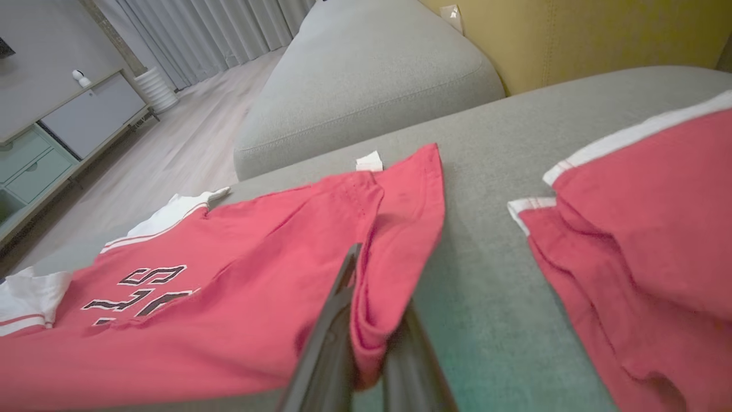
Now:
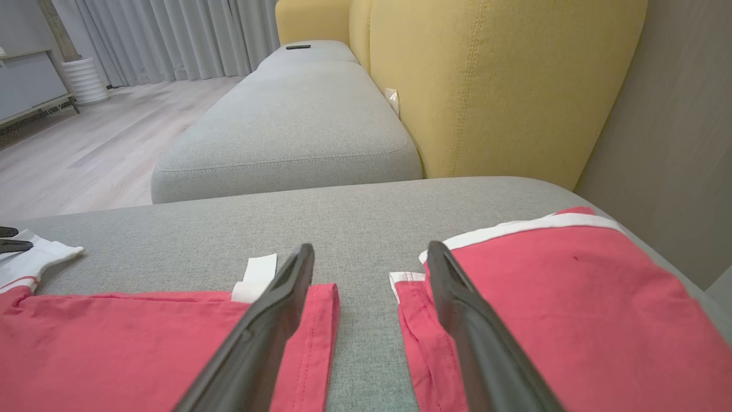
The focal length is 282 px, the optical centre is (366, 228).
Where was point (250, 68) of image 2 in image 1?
[292, 35]
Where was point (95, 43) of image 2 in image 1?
[154, 52]
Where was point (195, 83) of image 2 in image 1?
[245, 66]
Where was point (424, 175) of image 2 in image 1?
[507, 94]
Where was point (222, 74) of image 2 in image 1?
[267, 50]
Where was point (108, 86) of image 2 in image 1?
[175, 89]
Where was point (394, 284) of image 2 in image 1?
[517, 214]
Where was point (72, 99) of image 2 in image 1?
[150, 110]
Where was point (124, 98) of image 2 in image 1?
[191, 98]
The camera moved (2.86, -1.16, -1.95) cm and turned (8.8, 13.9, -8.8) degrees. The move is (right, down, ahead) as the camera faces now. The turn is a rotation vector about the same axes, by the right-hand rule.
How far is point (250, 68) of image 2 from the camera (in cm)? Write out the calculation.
Same point in image 1: (292, 35)
Lens distortion: small
Without the rotation = (292, 35) rotated by (-8.8, -13.9, 8.8) degrees = (252, 67)
Parallax in x = 252 - 250 = 2 px, too small to triangulate
Depth ≈ 324.5 cm
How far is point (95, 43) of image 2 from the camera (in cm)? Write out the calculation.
Same point in image 1: (154, 52)
Lens distortion: too large to triangulate
Depth ≈ 287.4 cm
